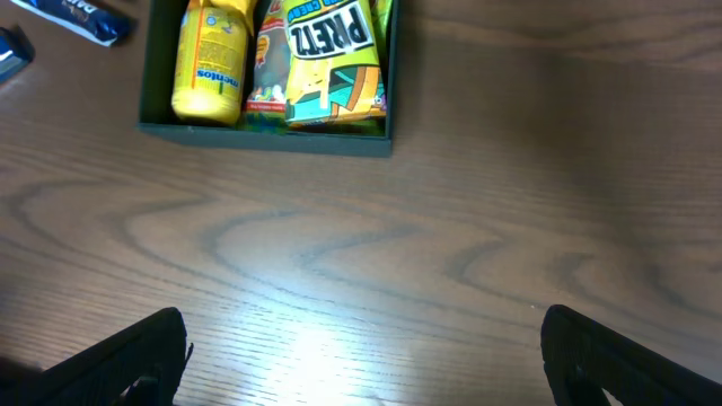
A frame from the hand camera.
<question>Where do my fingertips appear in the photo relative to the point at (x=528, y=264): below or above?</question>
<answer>below</answer>
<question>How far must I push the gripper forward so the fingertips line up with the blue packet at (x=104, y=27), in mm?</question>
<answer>~309 mm</answer>
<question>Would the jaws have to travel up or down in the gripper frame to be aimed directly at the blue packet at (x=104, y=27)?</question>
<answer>up</answer>
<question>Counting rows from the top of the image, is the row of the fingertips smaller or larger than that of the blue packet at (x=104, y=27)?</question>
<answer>larger</answer>
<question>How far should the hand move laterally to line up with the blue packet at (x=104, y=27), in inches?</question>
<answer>left by 9.6 in</answer>
